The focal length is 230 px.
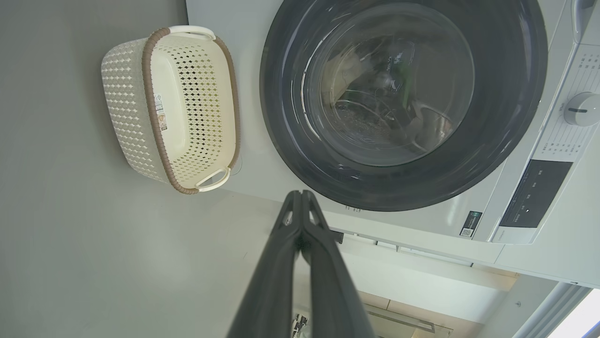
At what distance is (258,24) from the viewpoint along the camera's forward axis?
446 mm

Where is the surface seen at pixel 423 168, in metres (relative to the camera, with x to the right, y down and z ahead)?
(0.242, 0.011, 0.444)

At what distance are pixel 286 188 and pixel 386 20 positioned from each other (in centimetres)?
40.1

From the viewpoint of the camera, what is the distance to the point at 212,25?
1.532ft

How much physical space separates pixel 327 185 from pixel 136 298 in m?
0.518

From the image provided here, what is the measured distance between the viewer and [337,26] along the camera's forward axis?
0.423m

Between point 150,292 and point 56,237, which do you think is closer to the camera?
point 56,237

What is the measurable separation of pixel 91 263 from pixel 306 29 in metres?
0.595

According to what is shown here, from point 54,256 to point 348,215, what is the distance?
55.2 centimetres

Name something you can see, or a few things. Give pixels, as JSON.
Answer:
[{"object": "cream basket", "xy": [126, 108]}, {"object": "dial", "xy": [581, 108]}]

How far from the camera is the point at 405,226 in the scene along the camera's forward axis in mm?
504

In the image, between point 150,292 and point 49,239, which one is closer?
point 49,239

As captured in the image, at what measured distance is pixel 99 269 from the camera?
42.6 centimetres

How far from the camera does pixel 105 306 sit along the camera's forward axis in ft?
1.448

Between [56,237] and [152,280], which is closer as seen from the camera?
[56,237]

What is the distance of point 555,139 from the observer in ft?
1.128

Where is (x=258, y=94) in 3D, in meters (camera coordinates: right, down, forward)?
(-0.091, -0.152, 0.501)

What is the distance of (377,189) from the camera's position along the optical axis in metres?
0.477
